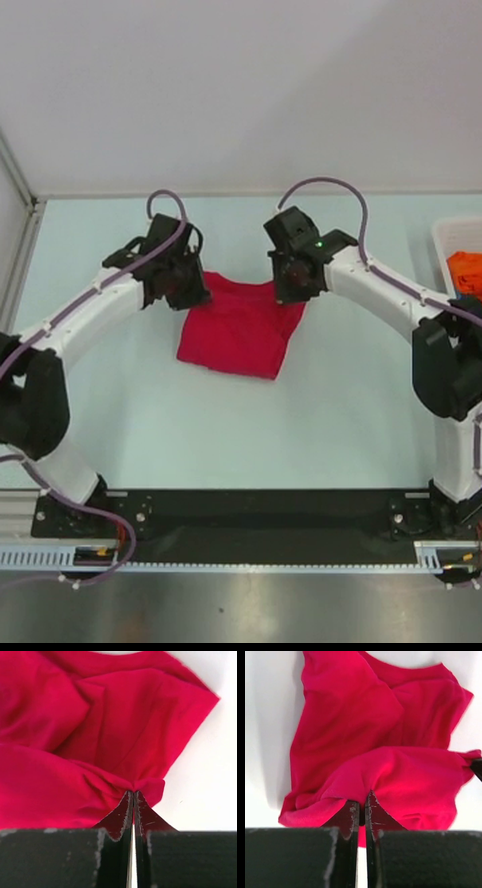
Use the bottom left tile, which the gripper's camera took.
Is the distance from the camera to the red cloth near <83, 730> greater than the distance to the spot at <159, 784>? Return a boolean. True
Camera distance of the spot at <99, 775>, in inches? About 5.8 inches.
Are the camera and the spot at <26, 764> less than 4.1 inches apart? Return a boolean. False
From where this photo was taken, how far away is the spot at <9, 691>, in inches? About 8.7 inches.
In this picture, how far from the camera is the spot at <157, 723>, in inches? About 8.1 inches.
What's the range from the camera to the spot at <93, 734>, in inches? About 8.7 inches.
